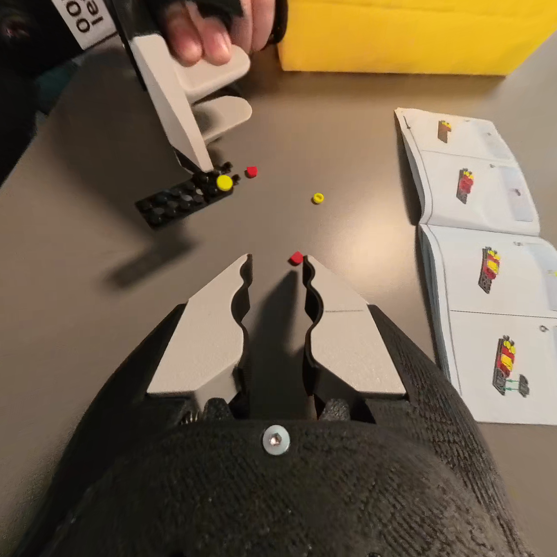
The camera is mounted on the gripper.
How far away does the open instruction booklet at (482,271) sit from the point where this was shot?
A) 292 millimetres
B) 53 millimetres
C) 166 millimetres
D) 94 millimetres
C) 166 millimetres
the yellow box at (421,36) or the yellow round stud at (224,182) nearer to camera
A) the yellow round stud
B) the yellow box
A) the yellow round stud
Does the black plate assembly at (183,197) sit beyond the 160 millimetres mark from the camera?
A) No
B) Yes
A) No
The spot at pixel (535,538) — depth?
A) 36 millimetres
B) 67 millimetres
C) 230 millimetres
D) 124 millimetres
D) 124 millimetres
